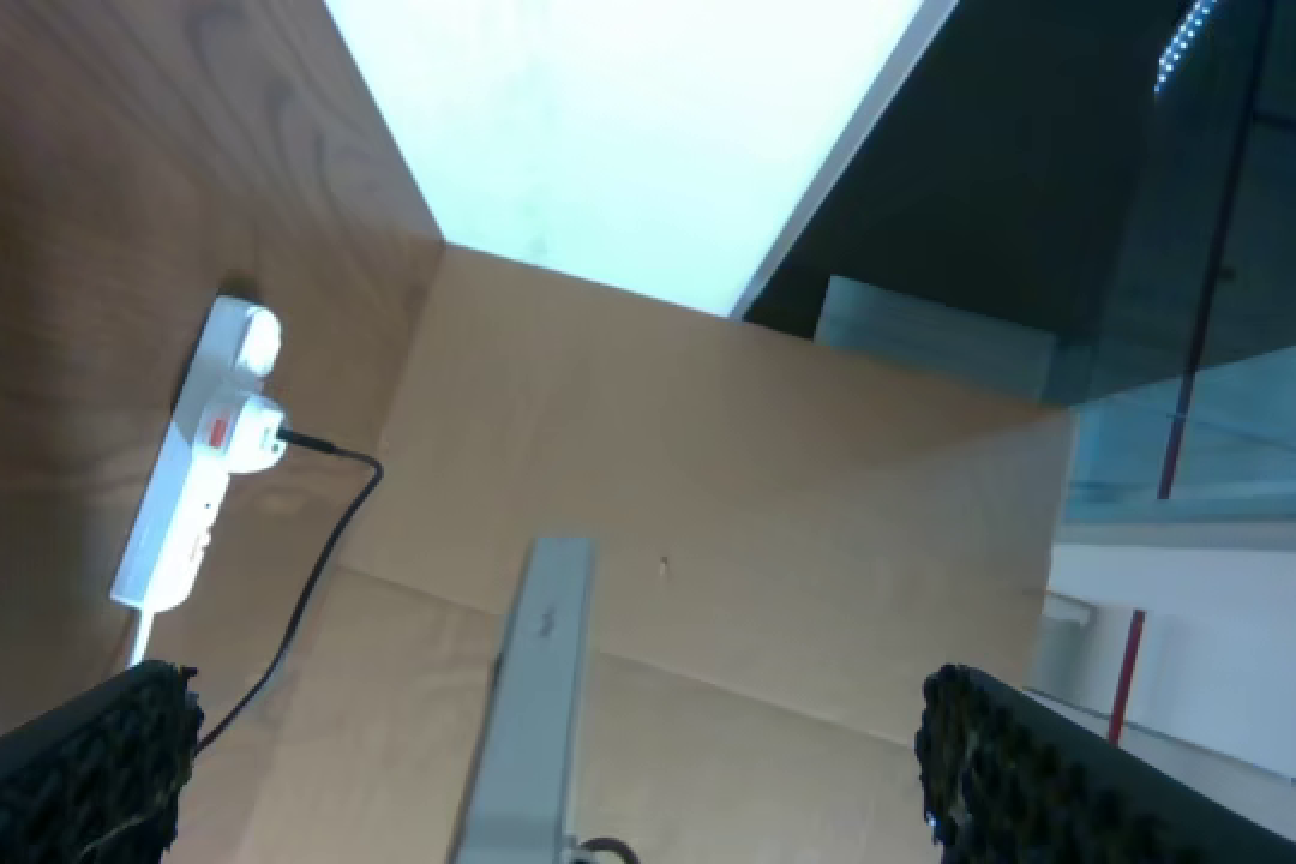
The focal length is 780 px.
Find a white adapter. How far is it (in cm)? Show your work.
Pixel: (222, 442)
Edge pixels: (161, 611), (270, 316)
Span in pixels = √((270 - 161)² + (611 - 316)²) = 314 px
Actual span ≈ 20.5 cm
Distance = focal length · actual span / span in pixels = 780 · 20.5 / 314 = 50.9 cm
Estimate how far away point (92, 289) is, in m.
0.393
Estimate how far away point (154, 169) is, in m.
0.412
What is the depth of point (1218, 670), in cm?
222.5
